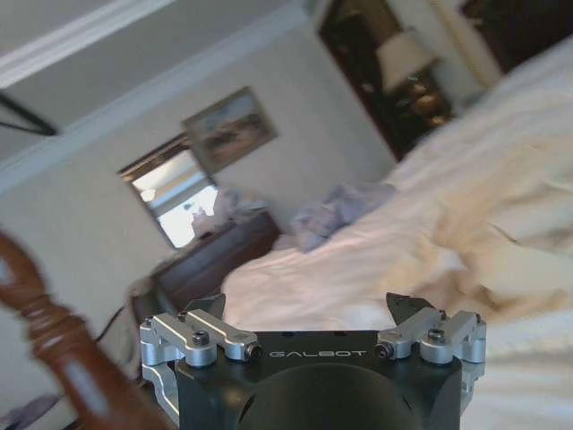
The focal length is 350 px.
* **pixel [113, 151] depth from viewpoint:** 135.1 inches
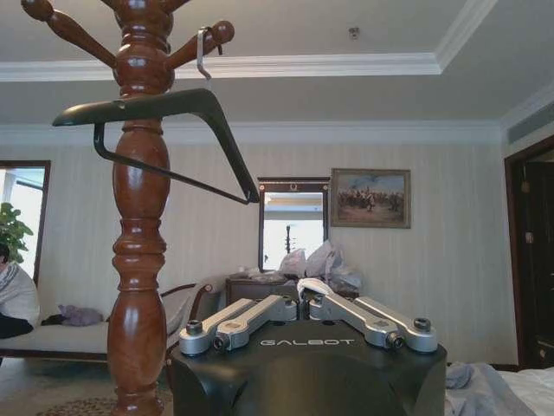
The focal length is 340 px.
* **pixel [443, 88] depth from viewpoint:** 113.3 inches
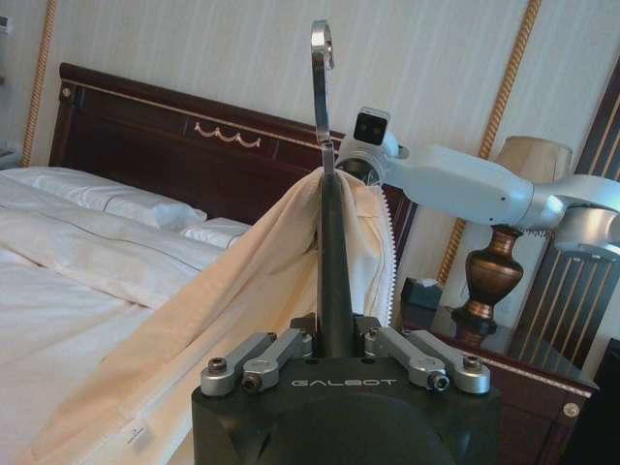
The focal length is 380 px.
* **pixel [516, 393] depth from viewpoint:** 48.2 inches
